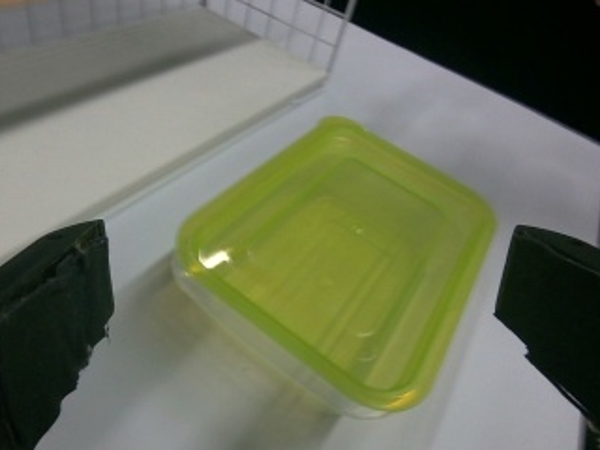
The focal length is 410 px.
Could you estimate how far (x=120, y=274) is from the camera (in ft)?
0.62

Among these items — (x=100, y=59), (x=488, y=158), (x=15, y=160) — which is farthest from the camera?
(x=488, y=158)

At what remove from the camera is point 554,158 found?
15.96 inches

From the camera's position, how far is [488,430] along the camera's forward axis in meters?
0.19

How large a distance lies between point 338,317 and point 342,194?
9.8cm

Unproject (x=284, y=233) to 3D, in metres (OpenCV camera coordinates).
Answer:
(-0.010, 0.005, 0.240)

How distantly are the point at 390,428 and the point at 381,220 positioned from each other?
0.431 ft

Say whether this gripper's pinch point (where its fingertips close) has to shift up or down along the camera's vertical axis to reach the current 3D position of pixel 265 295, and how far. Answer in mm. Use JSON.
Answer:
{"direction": "down", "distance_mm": 29}

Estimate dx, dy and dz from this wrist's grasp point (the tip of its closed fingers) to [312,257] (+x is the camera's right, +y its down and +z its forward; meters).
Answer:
(0.006, 0.012, 0.121)

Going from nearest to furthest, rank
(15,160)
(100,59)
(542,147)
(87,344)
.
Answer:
(87,344) → (15,160) → (100,59) → (542,147)

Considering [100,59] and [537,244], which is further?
[100,59]

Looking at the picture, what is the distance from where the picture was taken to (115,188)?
20.8 cm

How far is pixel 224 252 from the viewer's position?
0.22 m

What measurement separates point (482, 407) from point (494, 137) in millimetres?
280

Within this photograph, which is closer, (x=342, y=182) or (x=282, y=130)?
(x=342, y=182)

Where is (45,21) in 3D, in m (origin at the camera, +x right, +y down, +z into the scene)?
(-0.188, -0.151, 0.282)

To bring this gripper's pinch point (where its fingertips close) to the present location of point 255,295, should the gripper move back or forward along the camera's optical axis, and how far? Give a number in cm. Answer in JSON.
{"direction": "forward", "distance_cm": 9.2}

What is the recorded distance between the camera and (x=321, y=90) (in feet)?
1.22

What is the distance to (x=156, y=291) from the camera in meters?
0.19

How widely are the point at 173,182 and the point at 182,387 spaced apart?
12.4 cm

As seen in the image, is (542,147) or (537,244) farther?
(542,147)

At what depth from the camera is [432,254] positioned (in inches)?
10.43

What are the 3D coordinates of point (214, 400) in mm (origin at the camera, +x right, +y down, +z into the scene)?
(-36, 73, 165)

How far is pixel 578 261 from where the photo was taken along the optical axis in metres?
0.08

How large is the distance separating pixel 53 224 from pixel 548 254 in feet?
0.63

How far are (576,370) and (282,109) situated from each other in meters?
0.29

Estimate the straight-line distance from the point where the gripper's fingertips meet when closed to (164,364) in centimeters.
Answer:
9.6
